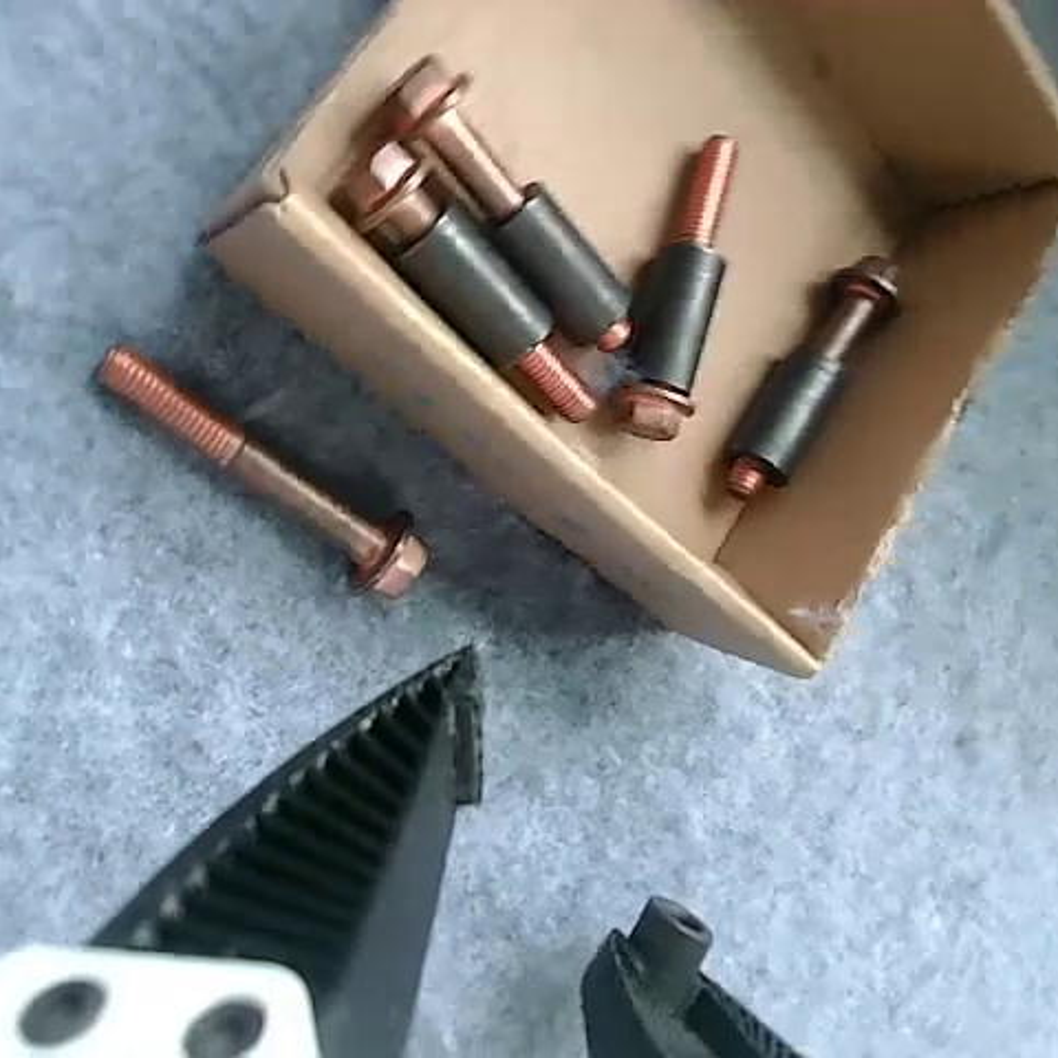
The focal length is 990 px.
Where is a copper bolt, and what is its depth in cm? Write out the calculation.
Position in the image: (252, 463)
Edges: (117, 346), (417, 574)
Apparent span = √((417 − 117)² + (574 − 346)²) = 377 px
True span ≈ 7.3 cm
Depth = focal length × true span ÷ apparent span = 990 × 7.3 ÷ 377 = 19.2 cm
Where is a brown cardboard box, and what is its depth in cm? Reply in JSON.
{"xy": [594, 519], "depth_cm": 19.8}
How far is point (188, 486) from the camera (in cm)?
20.0
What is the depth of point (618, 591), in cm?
25.3
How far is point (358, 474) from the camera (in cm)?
21.7
